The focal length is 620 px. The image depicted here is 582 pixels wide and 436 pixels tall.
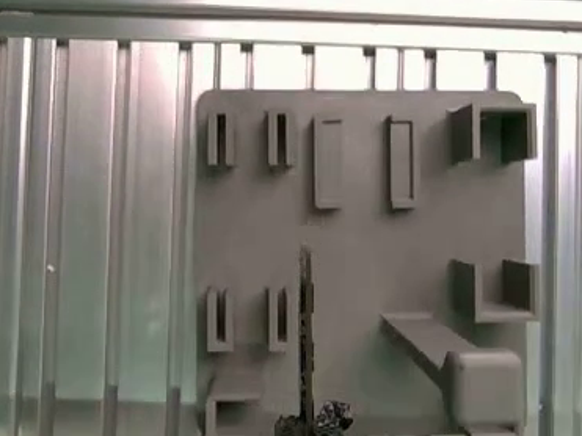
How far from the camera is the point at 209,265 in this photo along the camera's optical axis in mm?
390

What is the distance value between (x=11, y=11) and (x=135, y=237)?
6.67 inches

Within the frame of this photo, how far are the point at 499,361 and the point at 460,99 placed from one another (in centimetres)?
19.3

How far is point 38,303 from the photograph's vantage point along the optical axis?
39.0cm

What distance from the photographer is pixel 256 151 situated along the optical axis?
0.390 meters

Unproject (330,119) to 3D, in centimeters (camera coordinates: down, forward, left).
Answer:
(-6.0, 38.0, -2.4)

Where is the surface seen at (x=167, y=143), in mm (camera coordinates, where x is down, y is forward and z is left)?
(-48, 392, 79)

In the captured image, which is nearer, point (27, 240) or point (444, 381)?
point (444, 381)

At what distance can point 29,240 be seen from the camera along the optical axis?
0.388 metres

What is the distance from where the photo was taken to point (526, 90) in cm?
40.5

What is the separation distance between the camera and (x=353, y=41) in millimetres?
398

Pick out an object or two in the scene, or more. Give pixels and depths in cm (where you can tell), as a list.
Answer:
- ram (306, 333)
- grey holder plate (363, 253): 39.4 cm

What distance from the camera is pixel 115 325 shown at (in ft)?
1.288

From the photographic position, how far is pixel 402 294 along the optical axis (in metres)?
0.396

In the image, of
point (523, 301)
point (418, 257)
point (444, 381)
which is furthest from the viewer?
point (418, 257)

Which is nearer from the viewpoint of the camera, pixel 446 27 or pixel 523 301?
pixel 523 301

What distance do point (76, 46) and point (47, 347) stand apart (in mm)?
192

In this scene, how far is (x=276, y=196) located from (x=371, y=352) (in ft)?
0.373
